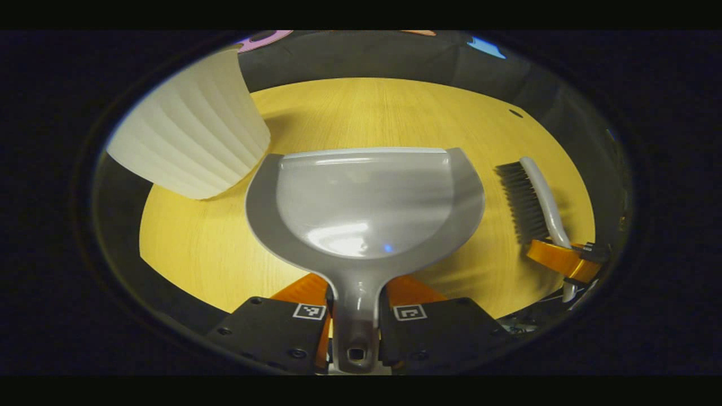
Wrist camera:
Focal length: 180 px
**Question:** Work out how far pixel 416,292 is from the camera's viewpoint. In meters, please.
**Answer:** About 0.089 meters.

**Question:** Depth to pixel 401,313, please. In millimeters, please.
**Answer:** Roughly 65 millimeters from the viewpoint.

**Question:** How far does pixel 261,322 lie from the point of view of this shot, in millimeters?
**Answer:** 52 millimeters.

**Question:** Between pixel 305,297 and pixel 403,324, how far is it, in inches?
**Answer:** Just about 2.2 inches.

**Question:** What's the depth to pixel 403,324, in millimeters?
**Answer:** I'd say 58 millimeters.

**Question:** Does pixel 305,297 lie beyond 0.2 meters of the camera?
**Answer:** nope

